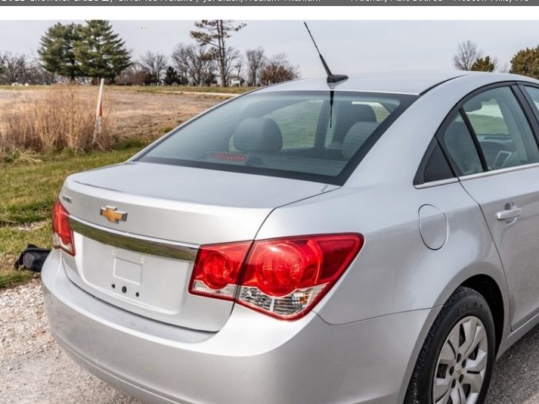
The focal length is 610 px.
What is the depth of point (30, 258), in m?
5.047
